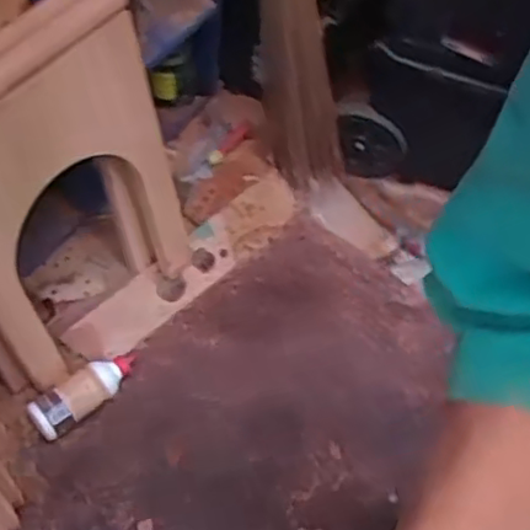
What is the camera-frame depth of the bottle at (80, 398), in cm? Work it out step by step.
Opposite edges: (34, 425), (134, 358)
Real size across the view ~ 20.7 cm
Size in the image = sqrt((134 - 34)**2 + (425 - 358)**2) = 120 px
Focal length ~ 750 px
Distance = focal length * real size / size in the image = 750 * 20.7 / 120 = 129.4 cm
